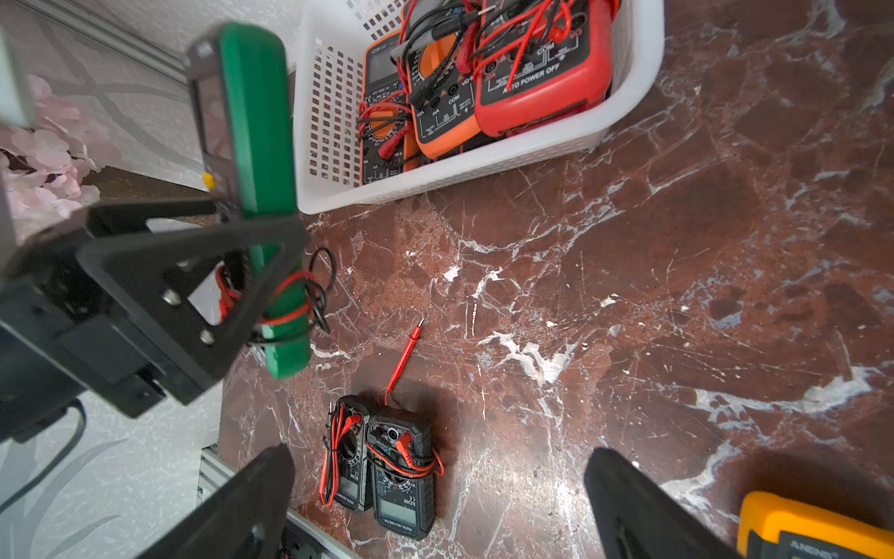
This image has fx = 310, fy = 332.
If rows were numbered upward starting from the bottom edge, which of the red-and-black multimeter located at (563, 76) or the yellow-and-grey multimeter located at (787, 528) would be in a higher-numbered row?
The red-and-black multimeter
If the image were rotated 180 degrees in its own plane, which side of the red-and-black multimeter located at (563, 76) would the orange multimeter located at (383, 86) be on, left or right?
Right
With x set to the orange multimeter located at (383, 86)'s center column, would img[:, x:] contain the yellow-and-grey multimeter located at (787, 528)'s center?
Yes
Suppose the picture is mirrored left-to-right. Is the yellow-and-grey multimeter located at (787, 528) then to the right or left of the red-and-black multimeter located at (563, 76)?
Left
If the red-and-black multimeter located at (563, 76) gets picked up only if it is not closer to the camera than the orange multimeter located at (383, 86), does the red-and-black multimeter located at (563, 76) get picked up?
No
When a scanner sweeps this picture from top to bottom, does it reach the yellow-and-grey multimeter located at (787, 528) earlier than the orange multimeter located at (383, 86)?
No
